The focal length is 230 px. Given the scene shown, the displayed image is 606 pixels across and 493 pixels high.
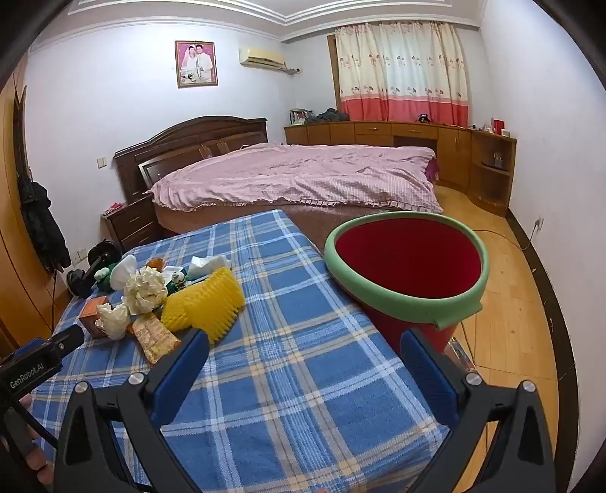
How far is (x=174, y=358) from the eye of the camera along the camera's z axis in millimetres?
77

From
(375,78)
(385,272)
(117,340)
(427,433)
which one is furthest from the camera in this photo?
(375,78)

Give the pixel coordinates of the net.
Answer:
(205, 303)

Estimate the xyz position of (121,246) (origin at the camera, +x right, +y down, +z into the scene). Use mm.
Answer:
(-1433, -134, 1416)

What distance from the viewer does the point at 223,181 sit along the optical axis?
1.301 meters

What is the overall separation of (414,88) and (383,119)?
27.37 inches

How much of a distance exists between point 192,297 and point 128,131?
2287 millimetres

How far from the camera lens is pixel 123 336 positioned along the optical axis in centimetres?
23.4

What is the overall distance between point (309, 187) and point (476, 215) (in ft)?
5.807

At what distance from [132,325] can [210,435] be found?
7.27 inches

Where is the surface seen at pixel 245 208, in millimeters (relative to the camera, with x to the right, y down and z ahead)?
(-277, -259, 1055)

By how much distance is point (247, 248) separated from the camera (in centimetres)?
40.5

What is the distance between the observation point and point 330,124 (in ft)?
9.404

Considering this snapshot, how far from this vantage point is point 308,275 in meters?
0.317

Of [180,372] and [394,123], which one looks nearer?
[180,372]

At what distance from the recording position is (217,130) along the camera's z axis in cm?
223.9

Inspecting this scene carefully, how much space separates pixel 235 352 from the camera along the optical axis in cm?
21.9

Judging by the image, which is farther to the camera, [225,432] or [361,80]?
[361,80]
